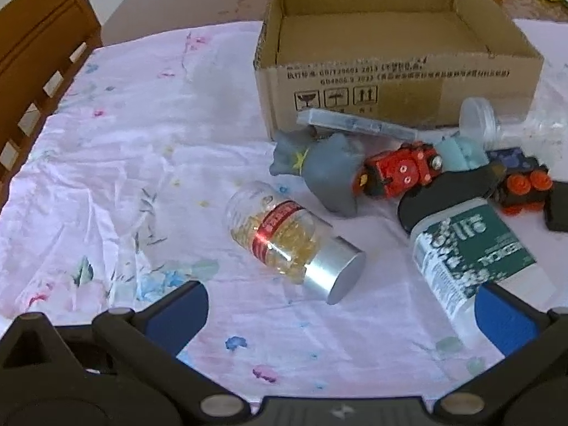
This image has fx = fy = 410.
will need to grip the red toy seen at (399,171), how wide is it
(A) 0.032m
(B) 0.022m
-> A
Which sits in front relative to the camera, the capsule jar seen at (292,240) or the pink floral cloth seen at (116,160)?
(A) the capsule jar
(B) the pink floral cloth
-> A
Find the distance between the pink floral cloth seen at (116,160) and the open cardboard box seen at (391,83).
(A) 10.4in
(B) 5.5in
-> A
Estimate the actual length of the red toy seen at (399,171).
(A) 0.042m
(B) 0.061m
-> B
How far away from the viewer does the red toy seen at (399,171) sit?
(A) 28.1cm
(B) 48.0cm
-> A
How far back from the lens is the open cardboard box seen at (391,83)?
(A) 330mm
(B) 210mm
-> A
